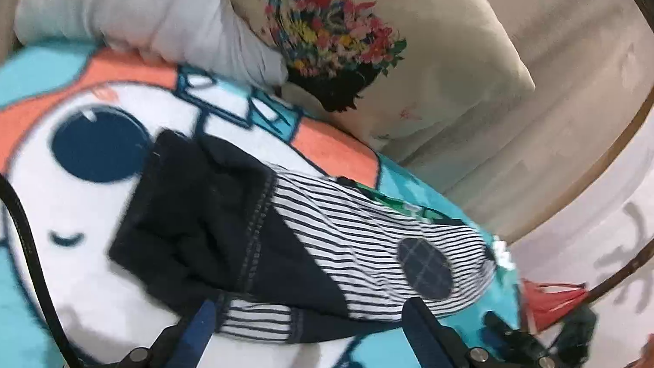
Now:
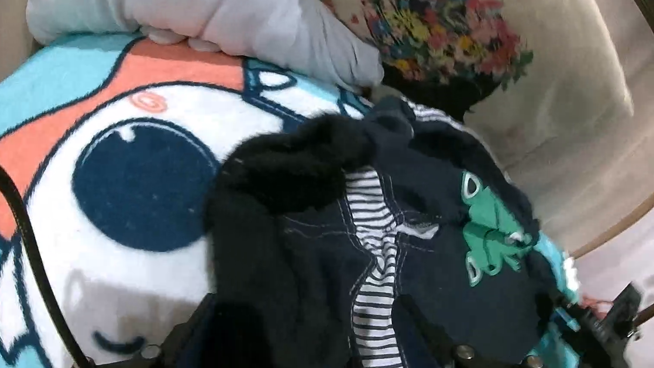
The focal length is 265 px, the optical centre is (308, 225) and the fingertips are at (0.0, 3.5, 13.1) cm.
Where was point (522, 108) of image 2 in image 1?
[407, 89]
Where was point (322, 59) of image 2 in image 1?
[238, 64]
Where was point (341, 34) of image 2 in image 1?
[252, 43]
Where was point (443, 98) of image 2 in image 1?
[334, 89]
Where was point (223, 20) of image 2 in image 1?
[165, 34]
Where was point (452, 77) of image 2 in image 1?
[338, 69]
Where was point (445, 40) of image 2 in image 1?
[329, 40]
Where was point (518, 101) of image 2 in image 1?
[401, 83]
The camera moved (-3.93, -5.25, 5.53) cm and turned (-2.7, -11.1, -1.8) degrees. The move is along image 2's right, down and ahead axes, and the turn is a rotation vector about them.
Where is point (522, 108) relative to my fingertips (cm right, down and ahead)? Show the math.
In image 1: (407, 89)
Lens distortion: too large to triangulate
Depth by eye ~ 17.5 cm
Right of the camera ~ 20.8 cm
Down from the camera ~ -11.4 cm
Offset = (right, down, depth) - fingertips = (20.8, -11.4, 17.5) - (0.0, 3.5, 13.1) = (20.8, -14.9, 4.4) cm
Between the fingers? no
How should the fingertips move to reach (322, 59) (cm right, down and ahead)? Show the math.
In image 1: (238, 64)
Lens distortion: too large to triangulate
Depth by eye ~ 21.3 cm
Right of the camera ~ 1.3 cm
Down from the camera ~ -15.6 cm
Offset = (right, down, depth) - fingertips = (1.3, -15.6, 21.3) - (0.0, 3.5, 13.1) = (1.3, -19.1, 8.2) cm
Between the fingers? no
